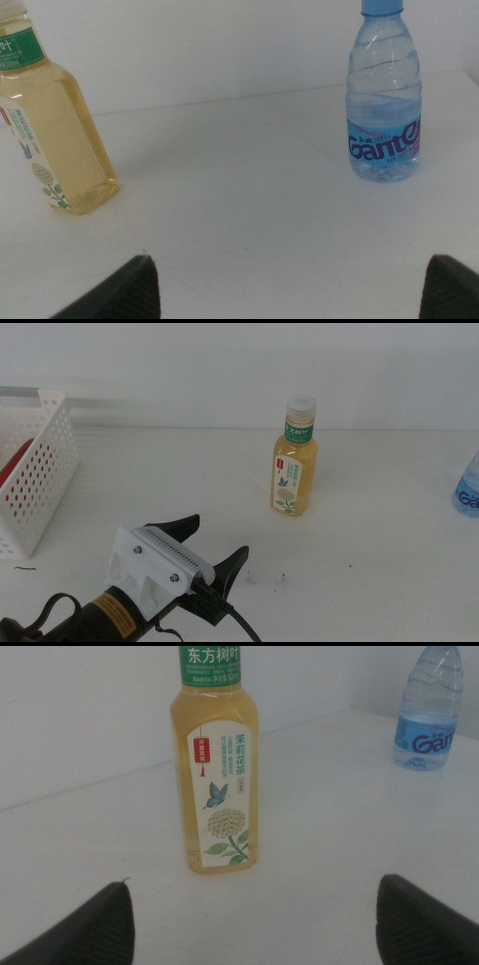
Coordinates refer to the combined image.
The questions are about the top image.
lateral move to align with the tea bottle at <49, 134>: 7.8 in left.
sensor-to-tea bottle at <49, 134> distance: 15.2 in.
